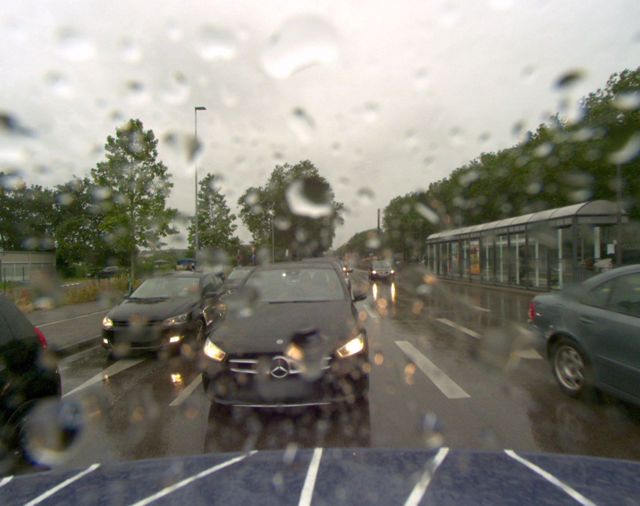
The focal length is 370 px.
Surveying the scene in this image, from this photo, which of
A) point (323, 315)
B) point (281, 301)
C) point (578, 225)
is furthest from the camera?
point (578, 225)

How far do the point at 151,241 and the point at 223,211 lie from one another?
14.0m

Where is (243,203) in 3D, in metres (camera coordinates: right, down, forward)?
(-13.10, -8.39, 64.34)

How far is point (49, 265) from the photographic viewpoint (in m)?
54.1

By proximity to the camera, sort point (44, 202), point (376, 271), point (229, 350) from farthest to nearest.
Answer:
1. point (44, 202)
2. point (376, 271)
3. point (229, 350)

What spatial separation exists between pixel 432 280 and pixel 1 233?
75.5m

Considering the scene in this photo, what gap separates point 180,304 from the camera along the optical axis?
7.06 m

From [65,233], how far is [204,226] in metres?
34.7

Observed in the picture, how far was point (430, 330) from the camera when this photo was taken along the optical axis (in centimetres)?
833

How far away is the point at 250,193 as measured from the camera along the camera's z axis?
2352 inches

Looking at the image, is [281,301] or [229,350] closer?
[229,350]

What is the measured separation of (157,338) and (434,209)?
67.0 metres

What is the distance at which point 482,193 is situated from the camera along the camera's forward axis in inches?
2149

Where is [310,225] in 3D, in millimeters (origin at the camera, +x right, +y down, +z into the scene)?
(-1433, -4185, 57842)

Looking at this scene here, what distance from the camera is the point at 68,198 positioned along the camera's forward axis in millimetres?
53880

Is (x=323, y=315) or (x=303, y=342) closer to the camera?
(x=303, y=342)

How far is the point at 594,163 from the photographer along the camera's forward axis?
107 ft

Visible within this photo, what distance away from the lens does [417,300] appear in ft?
46.7

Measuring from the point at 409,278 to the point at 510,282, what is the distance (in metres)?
13.3

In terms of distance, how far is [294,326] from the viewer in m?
3.89

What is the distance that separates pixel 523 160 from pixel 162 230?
3974 cm

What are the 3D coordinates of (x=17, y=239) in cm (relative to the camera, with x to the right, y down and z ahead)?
(-5186, -222, 6376)

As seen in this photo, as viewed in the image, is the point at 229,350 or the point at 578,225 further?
the point at 578,225
